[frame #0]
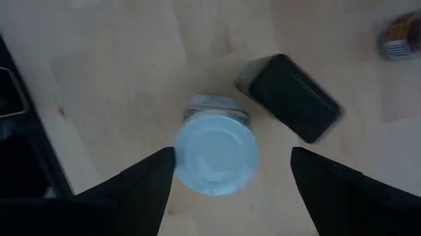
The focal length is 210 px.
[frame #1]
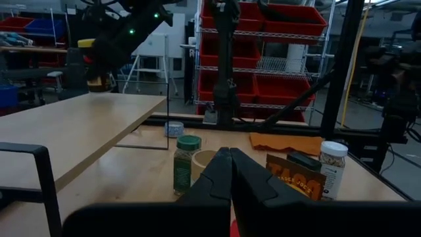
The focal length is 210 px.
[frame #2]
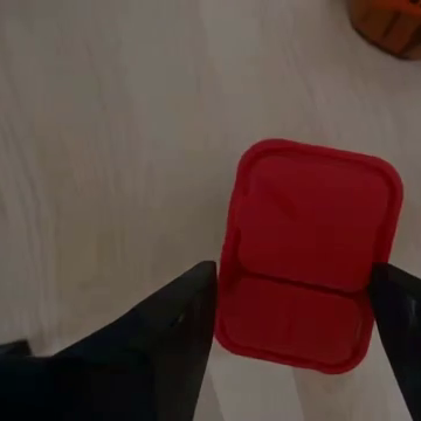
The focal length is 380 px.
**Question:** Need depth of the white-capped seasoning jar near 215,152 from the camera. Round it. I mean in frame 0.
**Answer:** 10 cm.

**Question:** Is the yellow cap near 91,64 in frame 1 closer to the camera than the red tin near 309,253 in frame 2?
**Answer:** No.

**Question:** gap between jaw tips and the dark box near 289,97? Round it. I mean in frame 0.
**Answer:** 5 cm.

